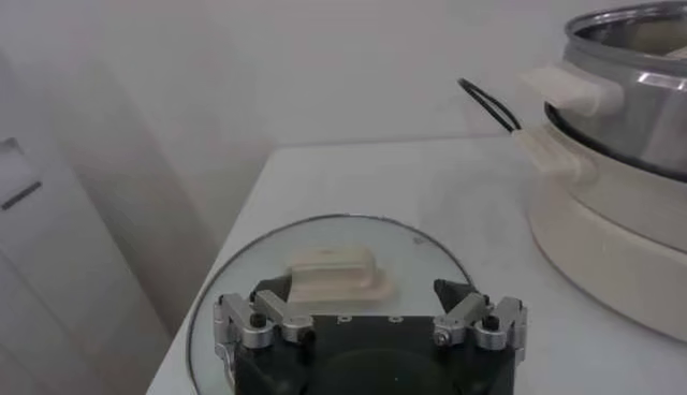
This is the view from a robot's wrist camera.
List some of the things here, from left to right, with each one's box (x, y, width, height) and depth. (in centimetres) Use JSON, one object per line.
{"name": "white cabinet", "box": [0, 57, 170, 338], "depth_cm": 52.0}
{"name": "stainless steel steamer pot", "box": [546, 2, 141, 179], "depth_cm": 37.9}

